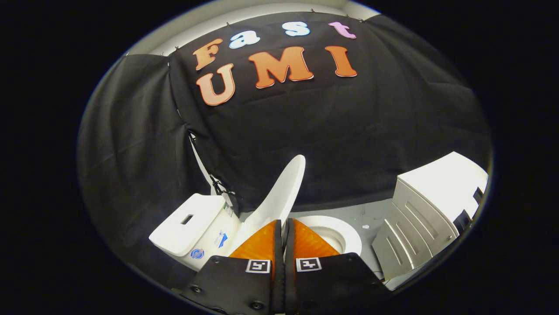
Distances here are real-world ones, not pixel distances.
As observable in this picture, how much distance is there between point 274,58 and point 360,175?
1.221m

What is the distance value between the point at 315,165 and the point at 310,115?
0.427m

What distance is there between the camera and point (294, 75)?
0.763 meters

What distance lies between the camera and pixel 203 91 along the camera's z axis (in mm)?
867

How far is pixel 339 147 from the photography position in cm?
96.4

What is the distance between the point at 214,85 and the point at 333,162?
1.148 meters

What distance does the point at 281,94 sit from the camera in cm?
84.1

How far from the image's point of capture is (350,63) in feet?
2.150

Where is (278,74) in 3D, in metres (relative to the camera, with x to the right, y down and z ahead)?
(-0.034, -0.645, 0.768)

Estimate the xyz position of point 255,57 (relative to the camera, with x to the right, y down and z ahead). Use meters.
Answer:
(-0.198, -0.817, 0.707)

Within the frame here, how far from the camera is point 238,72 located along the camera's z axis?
2.564ft

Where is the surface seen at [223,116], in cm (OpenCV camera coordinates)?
(-45.8, -37.8, 96.4)

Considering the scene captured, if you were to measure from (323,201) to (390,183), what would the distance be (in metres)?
0.698

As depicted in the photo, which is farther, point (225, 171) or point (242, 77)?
point (225, 171)

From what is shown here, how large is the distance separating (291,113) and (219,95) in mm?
583

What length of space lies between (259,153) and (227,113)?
1.406ft

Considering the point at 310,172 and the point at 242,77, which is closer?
the point at 242,77

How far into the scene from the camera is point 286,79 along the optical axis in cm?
78.6

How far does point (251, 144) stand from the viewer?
104.6 centimetres

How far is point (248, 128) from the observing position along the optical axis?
98.8 centimetres

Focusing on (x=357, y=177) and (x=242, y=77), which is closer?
(x=242, y=77)
